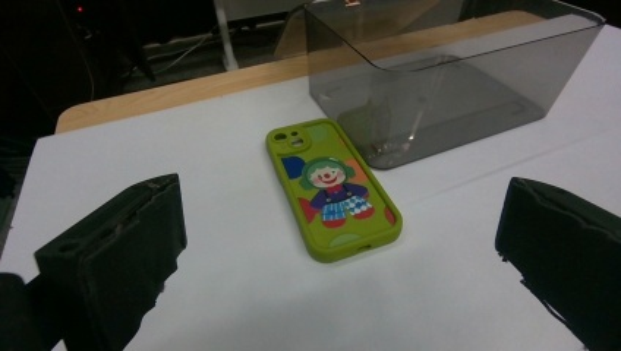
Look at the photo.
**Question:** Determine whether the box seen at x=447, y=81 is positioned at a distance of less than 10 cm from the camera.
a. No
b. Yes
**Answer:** a. No

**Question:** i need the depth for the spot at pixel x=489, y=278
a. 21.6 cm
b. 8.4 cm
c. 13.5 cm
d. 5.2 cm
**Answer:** a. 21.6 cm

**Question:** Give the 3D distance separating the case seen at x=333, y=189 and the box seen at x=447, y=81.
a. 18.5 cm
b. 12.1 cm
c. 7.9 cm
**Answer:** b. 12.1 cm

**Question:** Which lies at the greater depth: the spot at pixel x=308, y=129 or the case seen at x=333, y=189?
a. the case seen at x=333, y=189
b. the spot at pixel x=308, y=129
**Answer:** b. the spot at pixel x=308, y=129

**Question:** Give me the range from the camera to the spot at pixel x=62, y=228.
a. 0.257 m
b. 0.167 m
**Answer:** a. 0.257 m

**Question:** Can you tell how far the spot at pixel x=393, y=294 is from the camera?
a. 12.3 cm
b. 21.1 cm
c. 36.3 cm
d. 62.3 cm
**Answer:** b. 21.1 cm

